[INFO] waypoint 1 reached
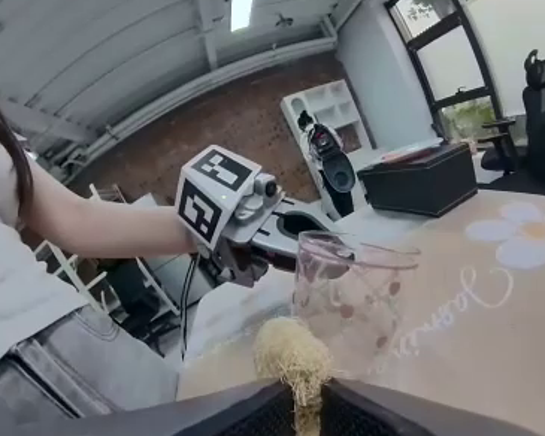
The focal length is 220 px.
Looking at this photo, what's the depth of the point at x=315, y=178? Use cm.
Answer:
about 339 cm
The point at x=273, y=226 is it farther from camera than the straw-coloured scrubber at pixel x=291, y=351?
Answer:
yes
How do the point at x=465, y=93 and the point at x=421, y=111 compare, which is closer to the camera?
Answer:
the point at x=465, y=93
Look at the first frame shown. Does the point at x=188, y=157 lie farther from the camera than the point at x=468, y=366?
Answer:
yes
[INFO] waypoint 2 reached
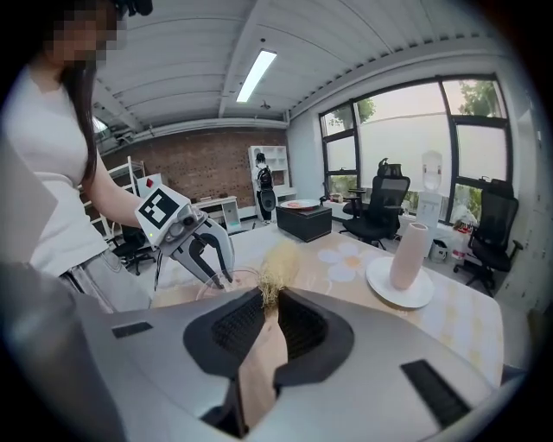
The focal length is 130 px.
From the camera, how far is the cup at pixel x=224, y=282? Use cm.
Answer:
about 19 cm
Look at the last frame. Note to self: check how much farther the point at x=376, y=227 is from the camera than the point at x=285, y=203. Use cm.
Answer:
about 72 cm
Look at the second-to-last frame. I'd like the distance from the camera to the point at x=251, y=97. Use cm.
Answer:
about 317 cm
